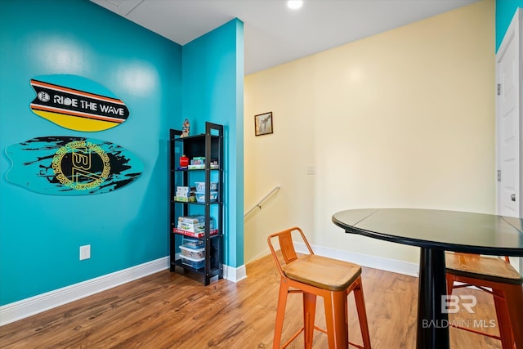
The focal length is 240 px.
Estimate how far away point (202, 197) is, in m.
2.430
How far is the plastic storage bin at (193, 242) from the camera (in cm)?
246.5
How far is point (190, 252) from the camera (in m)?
2.402
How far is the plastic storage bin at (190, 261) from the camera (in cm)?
243.8
